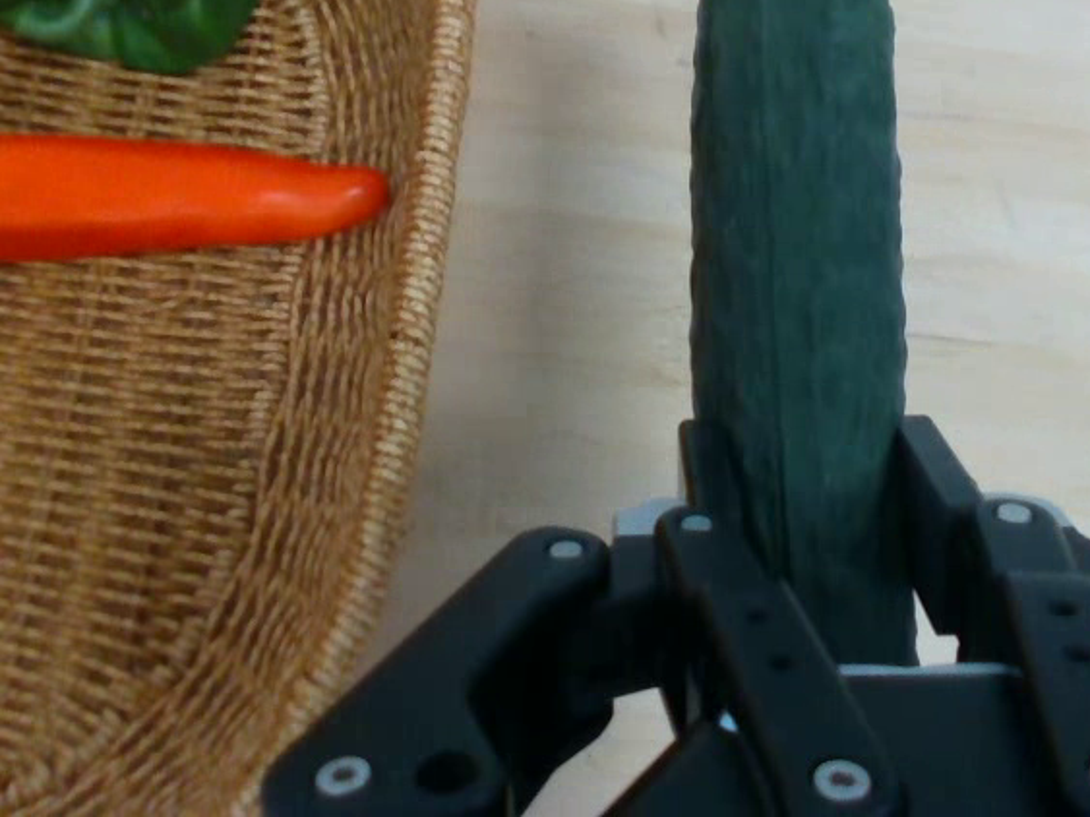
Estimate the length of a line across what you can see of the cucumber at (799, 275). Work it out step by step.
Physical span ≈ 3.3 cm
Edge pixels: (692, 279), (901, 273)
Apparent span = sqrt((901 - 692)^2 + (279 - 273)^2) = 209 px
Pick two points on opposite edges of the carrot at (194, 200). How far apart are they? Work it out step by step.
Physical span ≈ 2.8 cm
Edge pixels: (194, 144), (194, 248)
Apparent span = 248 - 144 = 104 px
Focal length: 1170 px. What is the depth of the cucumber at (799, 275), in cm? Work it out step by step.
Depth = focal length * physical span / apparent span = 1170 * 3.3 / 209 = 18.5 cm
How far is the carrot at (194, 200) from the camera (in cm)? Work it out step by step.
Depth = focal length * physical span / apparent span = 1170 * 2.8 / 104 = 31.5 cm
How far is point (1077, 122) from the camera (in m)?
0.37
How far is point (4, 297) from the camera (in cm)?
32.1
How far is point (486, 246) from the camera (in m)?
0.34
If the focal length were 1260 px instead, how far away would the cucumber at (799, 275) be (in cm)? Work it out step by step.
Depth = focal length * physical span / apparent span = 1260 * 3.3 / 209 = 19.9 cm
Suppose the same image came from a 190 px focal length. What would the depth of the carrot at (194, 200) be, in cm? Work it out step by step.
Depth = focal length * physical span / apparent span = 190 * 2.8 / 104 = 5.1 cm
